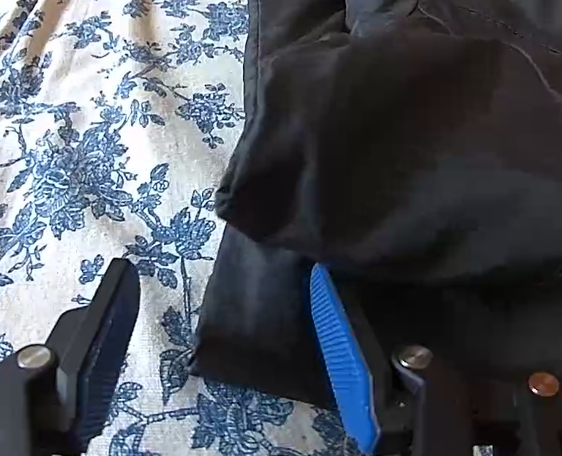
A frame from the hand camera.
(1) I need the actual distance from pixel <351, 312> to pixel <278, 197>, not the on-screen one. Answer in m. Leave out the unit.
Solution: 0.037
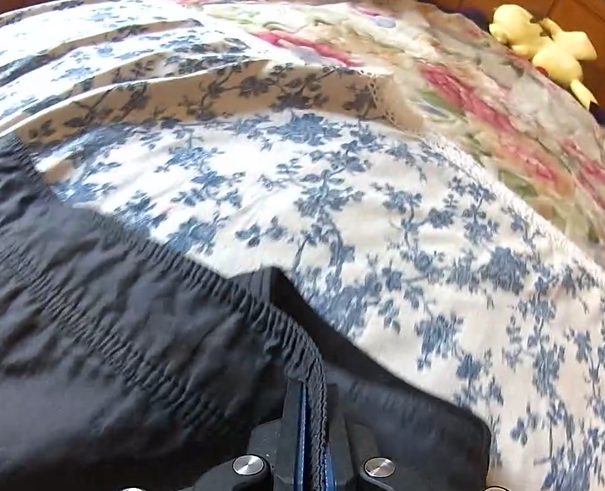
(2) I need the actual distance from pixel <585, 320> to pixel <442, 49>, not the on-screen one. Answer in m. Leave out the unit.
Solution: 0.810
